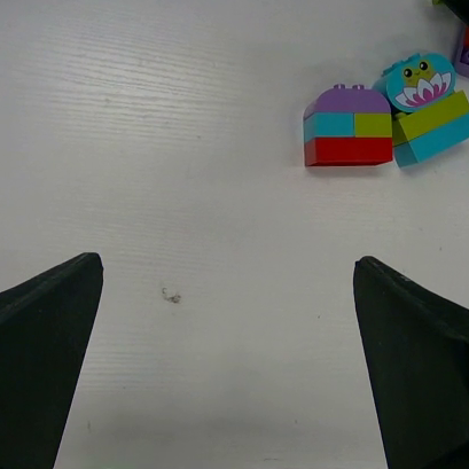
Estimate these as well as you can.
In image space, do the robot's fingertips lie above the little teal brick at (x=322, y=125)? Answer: No.
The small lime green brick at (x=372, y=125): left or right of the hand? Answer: That's right.
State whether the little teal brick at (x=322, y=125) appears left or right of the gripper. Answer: Going by the photo, right.
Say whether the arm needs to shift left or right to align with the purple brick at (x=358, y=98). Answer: Confirmed: right.
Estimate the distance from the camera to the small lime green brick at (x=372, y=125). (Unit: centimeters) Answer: Maybe 34.6 centimeters.
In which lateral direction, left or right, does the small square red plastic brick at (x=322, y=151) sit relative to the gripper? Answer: Pretty sure it's right.
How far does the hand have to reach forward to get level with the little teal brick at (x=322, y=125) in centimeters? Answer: I'd say 18.6 centimeters.
